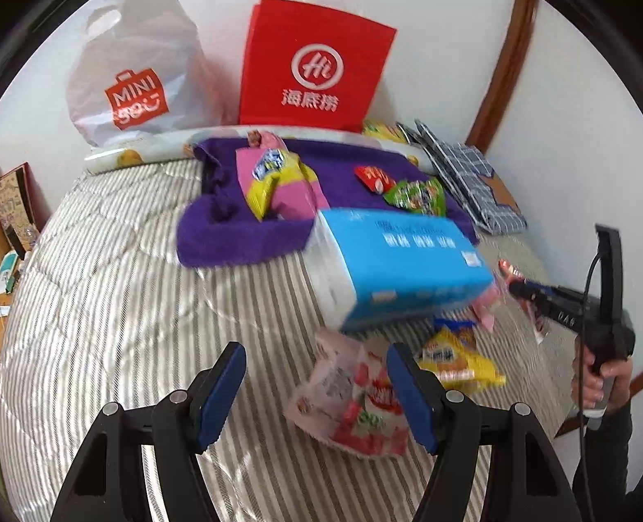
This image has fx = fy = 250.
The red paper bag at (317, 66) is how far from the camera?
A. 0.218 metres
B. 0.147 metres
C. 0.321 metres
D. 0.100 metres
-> C
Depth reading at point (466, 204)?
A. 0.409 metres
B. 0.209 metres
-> A
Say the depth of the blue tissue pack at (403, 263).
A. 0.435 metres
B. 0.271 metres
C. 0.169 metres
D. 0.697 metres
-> C
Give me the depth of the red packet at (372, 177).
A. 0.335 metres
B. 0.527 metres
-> A
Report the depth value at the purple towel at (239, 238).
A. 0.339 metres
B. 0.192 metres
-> B
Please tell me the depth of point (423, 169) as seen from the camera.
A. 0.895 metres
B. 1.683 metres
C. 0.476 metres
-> C
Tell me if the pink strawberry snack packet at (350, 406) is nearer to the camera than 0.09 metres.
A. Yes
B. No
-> B
